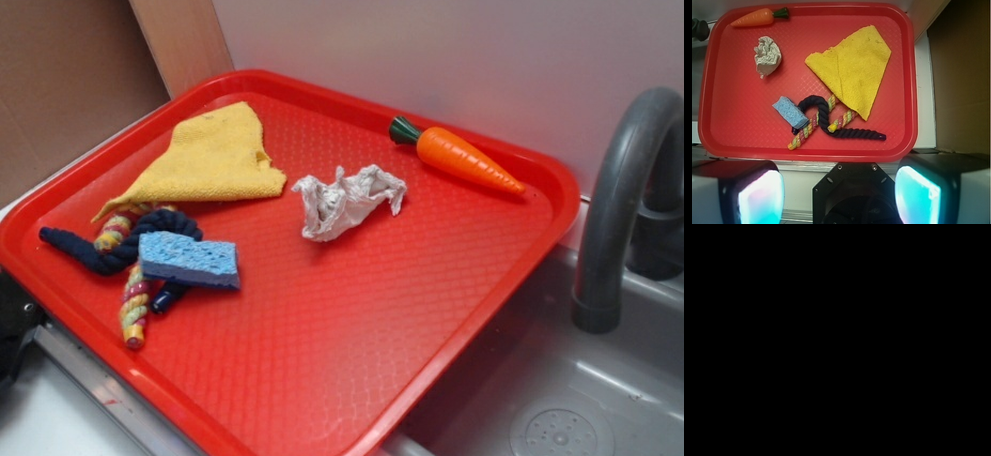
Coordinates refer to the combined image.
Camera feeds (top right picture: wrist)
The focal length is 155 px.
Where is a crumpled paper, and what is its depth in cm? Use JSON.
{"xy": [767, 56], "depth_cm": 25.7}
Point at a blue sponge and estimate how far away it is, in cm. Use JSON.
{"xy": [790, 112], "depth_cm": 25.2}
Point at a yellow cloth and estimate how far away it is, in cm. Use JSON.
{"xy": [853, 70], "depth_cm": 28.4}
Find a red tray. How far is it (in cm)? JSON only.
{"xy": [739, 135], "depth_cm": 29.1}
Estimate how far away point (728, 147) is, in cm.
28.6
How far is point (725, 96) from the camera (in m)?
0.298
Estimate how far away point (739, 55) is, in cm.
30.4
